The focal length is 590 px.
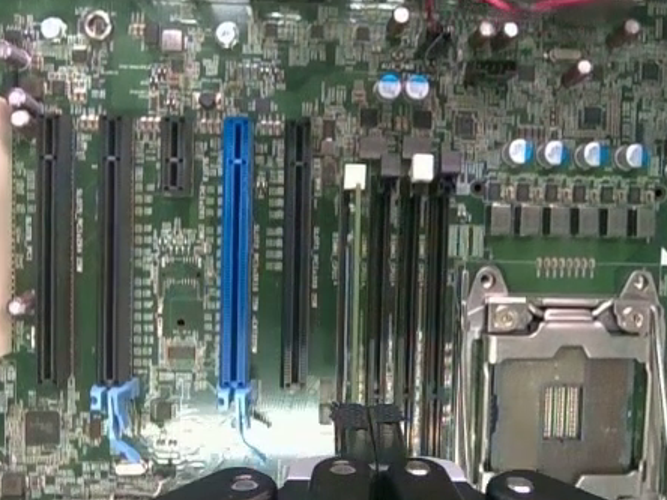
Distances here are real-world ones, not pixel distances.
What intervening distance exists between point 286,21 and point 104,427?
15.5 centimetres

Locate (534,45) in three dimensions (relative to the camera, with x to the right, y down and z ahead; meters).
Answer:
(0.071, -0.072, 0.206)

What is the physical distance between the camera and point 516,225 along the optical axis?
0.206 metres

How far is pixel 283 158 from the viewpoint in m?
0.205

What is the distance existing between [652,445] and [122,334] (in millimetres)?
193

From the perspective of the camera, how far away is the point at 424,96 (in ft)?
0.645

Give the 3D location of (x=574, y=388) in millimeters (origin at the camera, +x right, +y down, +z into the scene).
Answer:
(86, 49, 210)

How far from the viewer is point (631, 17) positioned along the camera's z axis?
207mm

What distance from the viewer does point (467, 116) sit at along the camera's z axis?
206 millimetres

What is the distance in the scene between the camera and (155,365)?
0.208m

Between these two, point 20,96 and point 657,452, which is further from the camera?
point 657,452

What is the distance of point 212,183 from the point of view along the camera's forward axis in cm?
20.5

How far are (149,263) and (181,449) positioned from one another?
0.218ft

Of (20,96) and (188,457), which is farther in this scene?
(188,457)

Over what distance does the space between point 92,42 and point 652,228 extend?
0.671 feet

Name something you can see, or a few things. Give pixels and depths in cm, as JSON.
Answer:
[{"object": "ram", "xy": [353, 293], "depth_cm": 20.7}, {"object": "empty processor socket", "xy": [562, 391], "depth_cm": 21.0}]

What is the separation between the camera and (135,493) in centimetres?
20.9
